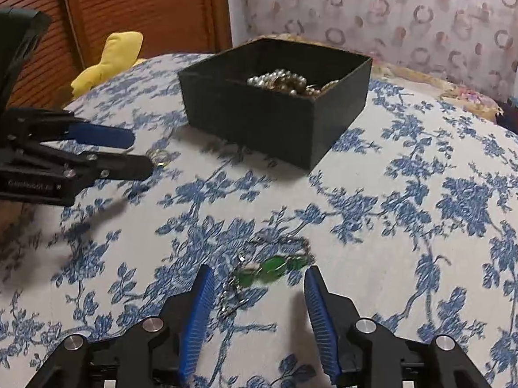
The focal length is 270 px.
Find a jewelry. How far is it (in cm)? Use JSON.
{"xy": [247, 271], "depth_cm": 14.3}
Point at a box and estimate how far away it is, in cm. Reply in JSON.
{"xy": [296, 130], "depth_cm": 17.2}
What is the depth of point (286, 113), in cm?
16.7
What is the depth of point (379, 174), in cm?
18.7
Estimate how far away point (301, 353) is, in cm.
11.2
